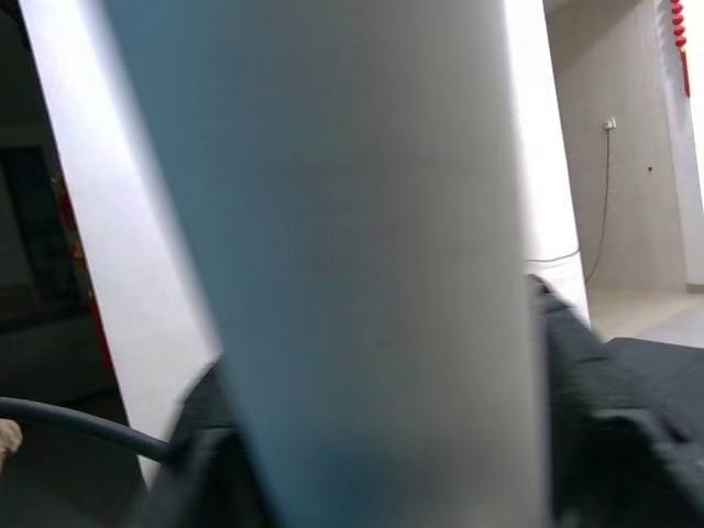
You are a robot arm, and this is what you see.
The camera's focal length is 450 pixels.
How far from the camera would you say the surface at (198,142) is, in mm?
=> 44
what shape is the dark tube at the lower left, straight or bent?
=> gently curved
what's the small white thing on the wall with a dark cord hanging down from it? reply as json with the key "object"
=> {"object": "plug in a wall outlet"}
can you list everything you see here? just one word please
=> wall
